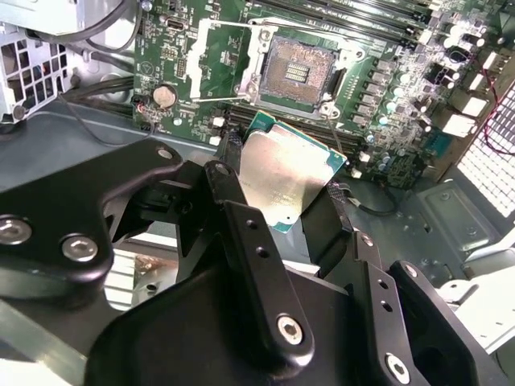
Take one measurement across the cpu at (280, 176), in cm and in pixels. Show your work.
Physical span ~ 4.1 cm
Endpoints: (241, 153), (315, 196)
Span in pixels = sqrt((315 - 241)**2 + (196 - 153)**2) = 86 px
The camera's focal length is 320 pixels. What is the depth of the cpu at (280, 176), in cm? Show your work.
Depth = focal length * physical span / span in pixels = 320 * 4.1 / 86 = 15.3 cm
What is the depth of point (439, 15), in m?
0.25
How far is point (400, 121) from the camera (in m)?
0.31
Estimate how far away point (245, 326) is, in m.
0.07
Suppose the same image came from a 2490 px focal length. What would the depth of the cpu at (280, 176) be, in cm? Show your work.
Depth = focal length * physical span / span in pixels = 2490 * 4.1 / 86 = 118.7 cm
